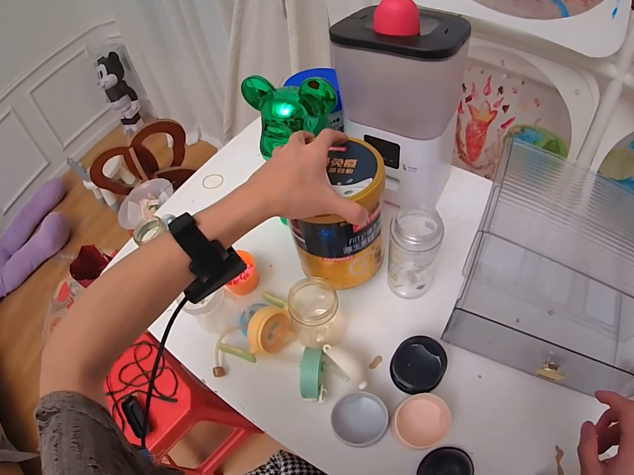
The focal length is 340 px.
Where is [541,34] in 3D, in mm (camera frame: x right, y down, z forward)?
(386, -359, 414)

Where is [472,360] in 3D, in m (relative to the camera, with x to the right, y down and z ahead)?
(0.220, 0.175, 0.425)

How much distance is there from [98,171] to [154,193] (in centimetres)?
33.5

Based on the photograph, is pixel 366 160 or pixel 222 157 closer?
pixel 366 160

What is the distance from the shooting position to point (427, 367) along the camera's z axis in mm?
418

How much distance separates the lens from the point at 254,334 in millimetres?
433

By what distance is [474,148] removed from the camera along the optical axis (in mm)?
742

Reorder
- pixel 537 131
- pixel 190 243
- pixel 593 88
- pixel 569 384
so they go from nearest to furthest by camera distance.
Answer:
pixel 190 243 → pixel 569 384 → pixel 593 88 → pixel 537 131

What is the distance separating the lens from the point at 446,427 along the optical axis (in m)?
0.367

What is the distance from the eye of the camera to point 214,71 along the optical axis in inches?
56.70

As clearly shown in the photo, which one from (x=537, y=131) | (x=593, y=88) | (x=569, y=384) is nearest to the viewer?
(x=569, y=384)

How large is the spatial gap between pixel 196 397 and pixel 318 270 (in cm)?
50.0

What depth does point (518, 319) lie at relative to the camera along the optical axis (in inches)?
17.42

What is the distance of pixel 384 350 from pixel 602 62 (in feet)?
2.089

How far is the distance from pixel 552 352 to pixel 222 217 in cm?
42.4

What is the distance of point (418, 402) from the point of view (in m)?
0.382

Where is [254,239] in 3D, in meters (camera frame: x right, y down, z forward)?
(-0.107, 0.004, 0.577)

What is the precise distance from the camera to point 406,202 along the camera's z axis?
21.24 inches

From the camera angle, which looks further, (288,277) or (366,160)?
(288,277)

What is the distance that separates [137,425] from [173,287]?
0.649 metres

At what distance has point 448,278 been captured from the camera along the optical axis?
0.535 m

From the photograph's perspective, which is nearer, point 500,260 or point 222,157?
point 500,260

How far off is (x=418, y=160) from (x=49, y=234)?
204.8 cm
